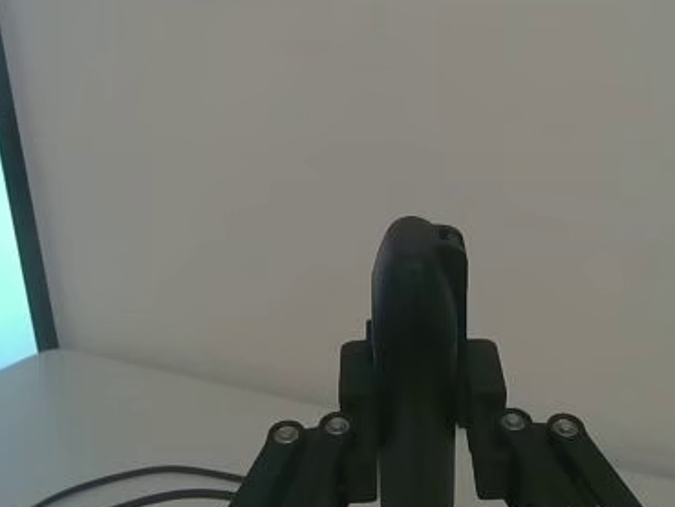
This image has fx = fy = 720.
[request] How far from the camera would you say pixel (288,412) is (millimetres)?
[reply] That's 654 millimetres.
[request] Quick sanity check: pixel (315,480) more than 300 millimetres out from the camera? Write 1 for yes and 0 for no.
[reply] 0
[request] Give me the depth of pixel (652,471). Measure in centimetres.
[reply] Looks like 55.0 centimetres.
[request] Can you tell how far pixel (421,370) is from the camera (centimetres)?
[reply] Roughly 16.0 centimetres.
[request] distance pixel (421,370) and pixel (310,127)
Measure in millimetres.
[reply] They're about 462 millimetres apart.
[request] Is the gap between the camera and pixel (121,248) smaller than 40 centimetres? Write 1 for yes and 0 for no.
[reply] 0
